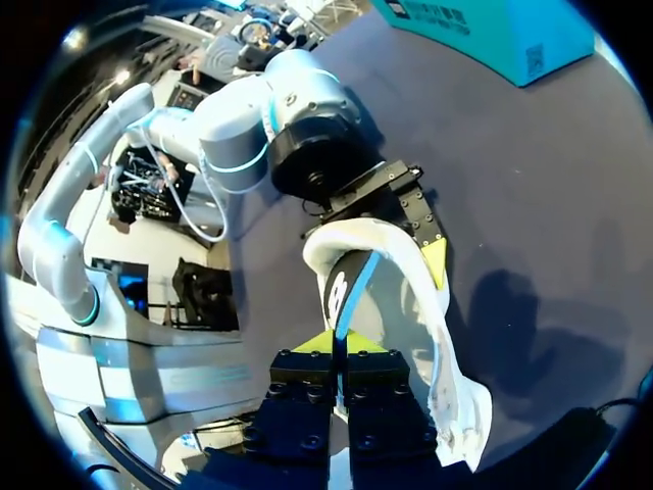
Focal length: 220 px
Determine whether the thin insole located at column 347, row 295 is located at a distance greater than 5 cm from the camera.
Yep
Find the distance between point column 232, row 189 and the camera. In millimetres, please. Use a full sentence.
The estimated depth of point column 232, row 189 from the camera is 315 mm.
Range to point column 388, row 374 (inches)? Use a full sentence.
The range from the camera to point column 388, row 374 is 2.9 in.
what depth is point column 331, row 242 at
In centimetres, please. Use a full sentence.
The estimated depth of point column 331, row 242 from the camera is 12.3 cm.
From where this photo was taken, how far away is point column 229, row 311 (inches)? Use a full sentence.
The estimated depth of point column 229, row 311 from the camera is 70.7 in.
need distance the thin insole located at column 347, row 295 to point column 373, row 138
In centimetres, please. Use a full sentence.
The straight-line distance between the thin insole located at column 347, row 295 and point column 373, row 138 is 24.0 cm.
